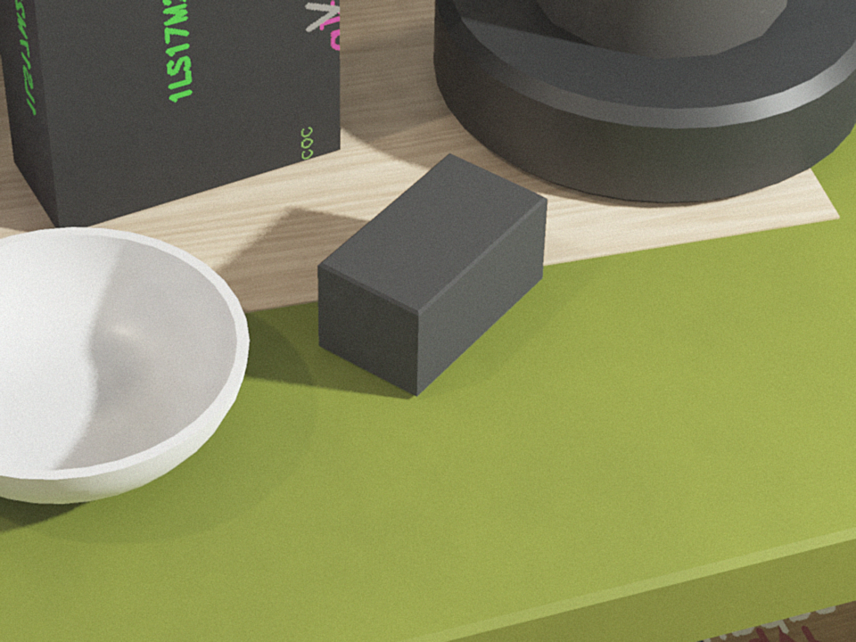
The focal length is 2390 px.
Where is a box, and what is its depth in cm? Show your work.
Location: (432, 273)
Edge pixels: (340, 356), (520, 186)
Span in the image = √((520 - 340)² + (356 - 186)²) = 248 px
Real span ≈ 6.9 cm
Depth = focal length · real span / span in the image = 2390 · 6.9 / 248 = 66.5 cm
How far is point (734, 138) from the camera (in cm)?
68.7
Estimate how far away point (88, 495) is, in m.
0.59
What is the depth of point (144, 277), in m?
0.65
